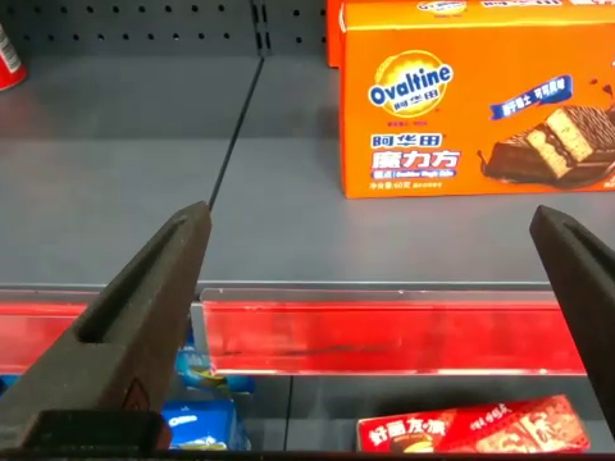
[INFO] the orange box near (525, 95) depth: 21.5 cm.
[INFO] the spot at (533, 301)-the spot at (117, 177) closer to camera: The spot at (533, 301).
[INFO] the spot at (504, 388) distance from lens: 60.6 cm.
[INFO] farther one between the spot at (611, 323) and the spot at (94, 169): The spot at (94, 169).
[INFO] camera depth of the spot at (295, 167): 28.8 cm.
